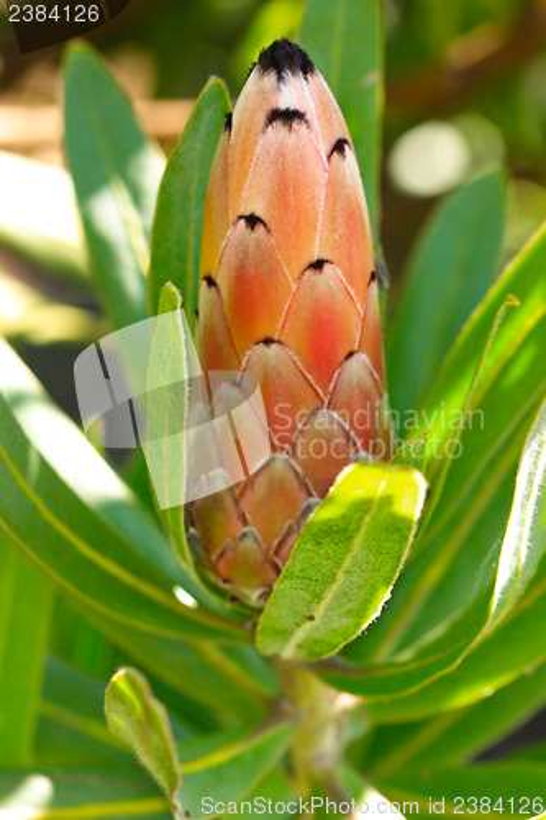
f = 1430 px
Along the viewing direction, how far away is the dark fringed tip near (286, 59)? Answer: 23.6 centimetres
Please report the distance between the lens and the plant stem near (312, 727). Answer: 30.1 centimetres
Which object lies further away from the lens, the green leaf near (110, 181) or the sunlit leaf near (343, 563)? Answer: the green leaf
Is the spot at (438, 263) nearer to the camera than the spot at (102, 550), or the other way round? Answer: the spot at (102, 550)
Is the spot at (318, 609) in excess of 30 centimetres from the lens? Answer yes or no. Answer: no
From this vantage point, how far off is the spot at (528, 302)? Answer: 26.2 centimetres
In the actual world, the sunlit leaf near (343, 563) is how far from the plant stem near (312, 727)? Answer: 7.9 centimetres
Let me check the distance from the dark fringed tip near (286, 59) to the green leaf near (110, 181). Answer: 9.0 centimetres
